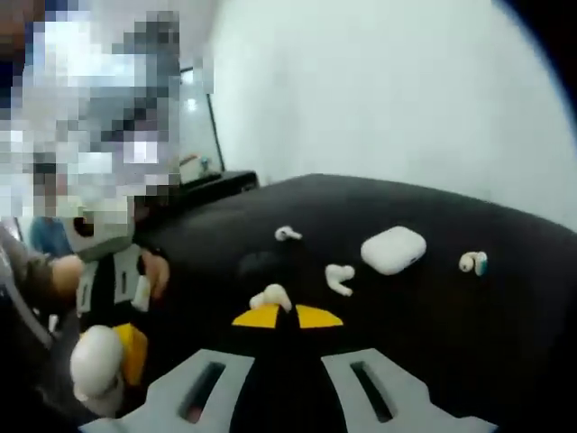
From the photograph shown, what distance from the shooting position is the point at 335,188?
419 mm

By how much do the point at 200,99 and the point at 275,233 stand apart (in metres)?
2.378

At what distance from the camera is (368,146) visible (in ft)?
1.392

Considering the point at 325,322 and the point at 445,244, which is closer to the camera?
the point at 325,322

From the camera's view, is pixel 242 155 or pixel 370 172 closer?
pixel 370 172

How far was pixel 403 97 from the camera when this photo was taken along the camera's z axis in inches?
11.09

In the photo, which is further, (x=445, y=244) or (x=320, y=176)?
(x=320, y=176)

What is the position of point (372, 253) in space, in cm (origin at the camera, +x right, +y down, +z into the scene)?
(7.0, 3.0, 14.6)

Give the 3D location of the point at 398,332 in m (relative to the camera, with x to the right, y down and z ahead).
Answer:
(0.066, 0.069, 0.085)

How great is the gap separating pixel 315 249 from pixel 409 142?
318 millimetres

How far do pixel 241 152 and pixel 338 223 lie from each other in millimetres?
1313

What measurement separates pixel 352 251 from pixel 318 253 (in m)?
0.035

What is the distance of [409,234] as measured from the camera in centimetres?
14.7

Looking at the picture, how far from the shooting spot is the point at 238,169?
63.26 inches

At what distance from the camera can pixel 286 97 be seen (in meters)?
0.638

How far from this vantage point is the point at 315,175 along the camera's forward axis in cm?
65.0

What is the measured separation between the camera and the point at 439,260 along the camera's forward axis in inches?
5.08

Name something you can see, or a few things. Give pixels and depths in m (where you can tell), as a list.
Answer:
- earphone (270, 296): 0.125 m
- tabletop (469, 334)
